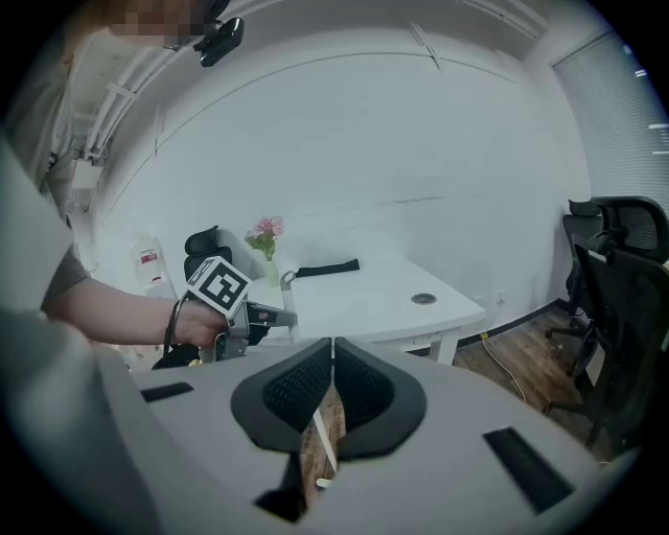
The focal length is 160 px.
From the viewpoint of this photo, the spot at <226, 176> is 81.9 centimeters away.
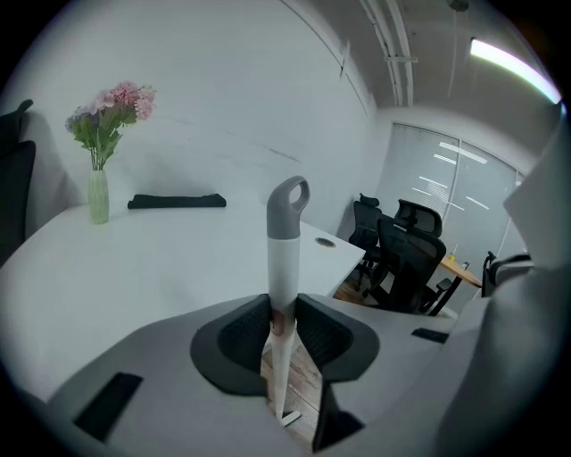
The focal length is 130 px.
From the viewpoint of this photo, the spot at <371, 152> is 174.3 centimeters away.
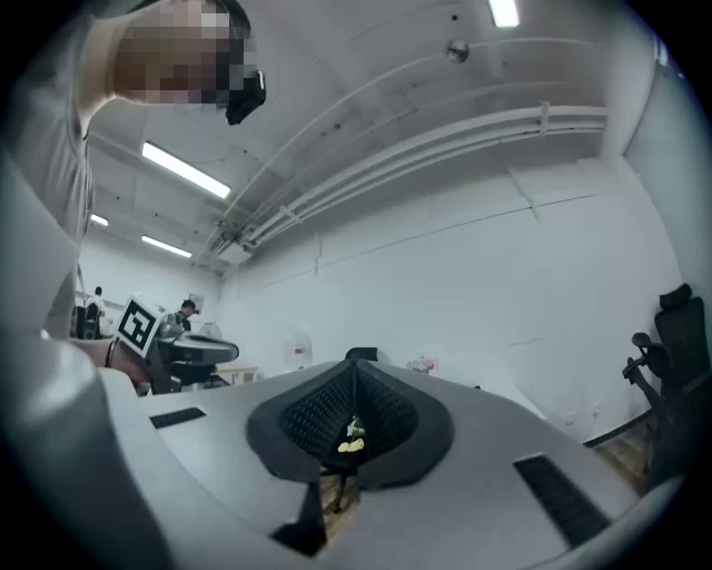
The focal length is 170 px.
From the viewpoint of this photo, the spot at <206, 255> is 339.7 centimeters away.
